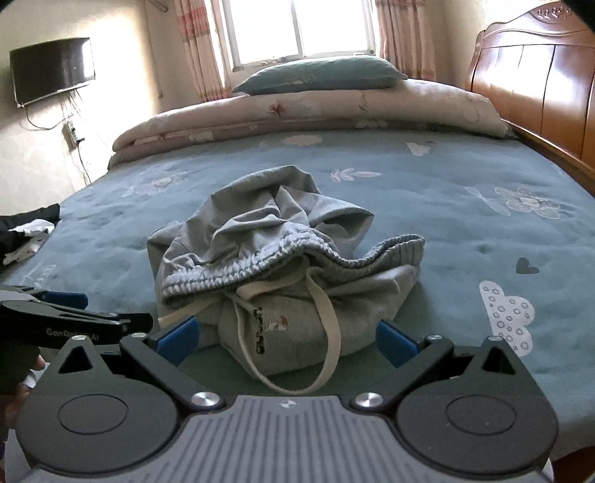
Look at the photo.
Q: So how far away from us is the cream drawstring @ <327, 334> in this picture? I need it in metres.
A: Approximately 0.209 metres.
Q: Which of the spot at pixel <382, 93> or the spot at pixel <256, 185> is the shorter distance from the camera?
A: The spot at pixel <256, 185>.
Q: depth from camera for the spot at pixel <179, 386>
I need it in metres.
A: Approximately 0.061 metres.
